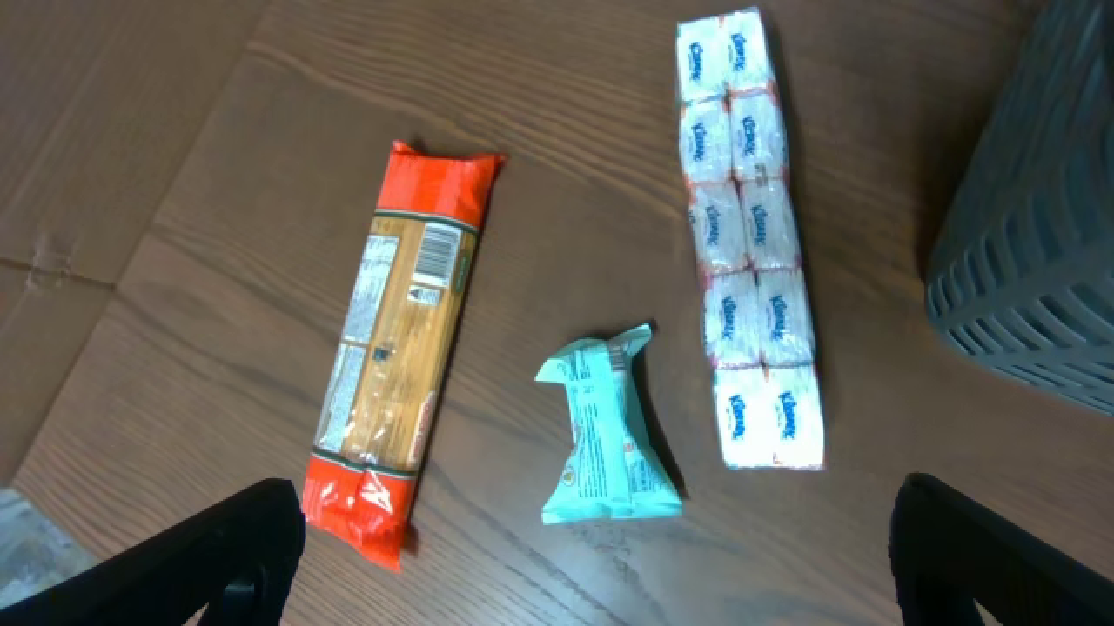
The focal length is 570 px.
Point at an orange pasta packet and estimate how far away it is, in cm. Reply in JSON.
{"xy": [415, 263], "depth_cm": 40.5}
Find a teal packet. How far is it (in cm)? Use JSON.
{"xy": [613, 486], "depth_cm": 34.4}
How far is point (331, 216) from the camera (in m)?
0.472
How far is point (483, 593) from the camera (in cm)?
38.7
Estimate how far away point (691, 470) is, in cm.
36.7
